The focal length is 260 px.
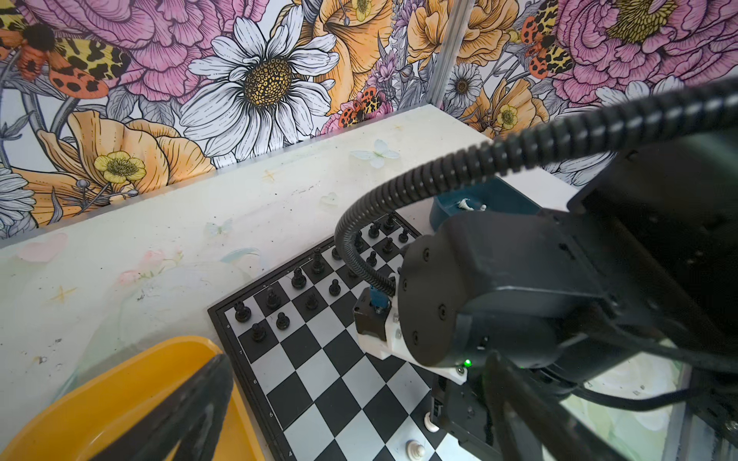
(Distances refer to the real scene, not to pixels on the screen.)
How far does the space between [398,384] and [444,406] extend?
0.438ft

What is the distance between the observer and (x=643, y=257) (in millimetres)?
114

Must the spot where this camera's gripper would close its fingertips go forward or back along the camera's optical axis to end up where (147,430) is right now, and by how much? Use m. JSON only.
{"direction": "back", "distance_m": 0.037}

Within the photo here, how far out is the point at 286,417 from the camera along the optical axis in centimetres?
26.3

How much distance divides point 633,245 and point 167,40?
55.4cm

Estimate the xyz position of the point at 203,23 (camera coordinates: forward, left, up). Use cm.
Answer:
(39.9, 24.0, 28.6)

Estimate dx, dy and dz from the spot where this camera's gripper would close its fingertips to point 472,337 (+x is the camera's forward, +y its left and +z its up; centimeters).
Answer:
(0.6, -4.5, 0.9)

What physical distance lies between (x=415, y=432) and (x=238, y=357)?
0.205 meters

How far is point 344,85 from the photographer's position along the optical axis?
2.083 ft

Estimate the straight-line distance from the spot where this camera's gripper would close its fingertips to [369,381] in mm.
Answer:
230

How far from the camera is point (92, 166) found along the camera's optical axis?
415mm

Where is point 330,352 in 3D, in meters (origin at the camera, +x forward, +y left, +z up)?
(0.307, 0.034, -0.144)

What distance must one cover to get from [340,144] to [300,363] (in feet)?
1.545

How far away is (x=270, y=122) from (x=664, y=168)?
59.1 centimetres

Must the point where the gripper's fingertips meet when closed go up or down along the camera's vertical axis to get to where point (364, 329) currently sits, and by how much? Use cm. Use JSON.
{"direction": "down", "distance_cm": 3.4}

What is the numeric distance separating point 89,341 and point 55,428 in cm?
11.7

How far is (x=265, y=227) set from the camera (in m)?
0.444

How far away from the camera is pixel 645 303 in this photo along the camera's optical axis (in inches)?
3.96

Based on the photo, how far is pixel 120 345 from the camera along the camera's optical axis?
30.7 centimetres

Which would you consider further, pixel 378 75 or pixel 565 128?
pixel 378 75

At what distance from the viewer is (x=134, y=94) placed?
1.295 feet

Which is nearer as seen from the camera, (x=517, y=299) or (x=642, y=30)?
(x=517, y=299)

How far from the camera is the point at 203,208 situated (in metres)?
0.456

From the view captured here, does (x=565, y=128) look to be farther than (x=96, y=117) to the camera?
No

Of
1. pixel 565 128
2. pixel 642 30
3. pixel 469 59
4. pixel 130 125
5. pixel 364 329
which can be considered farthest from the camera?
pixel 469 59

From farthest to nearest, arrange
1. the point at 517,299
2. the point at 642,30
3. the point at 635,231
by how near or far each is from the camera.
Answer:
the point at 642,30, the point at 635,231, the point at 517,299

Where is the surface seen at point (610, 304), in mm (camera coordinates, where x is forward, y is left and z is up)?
(95, -92, -28)
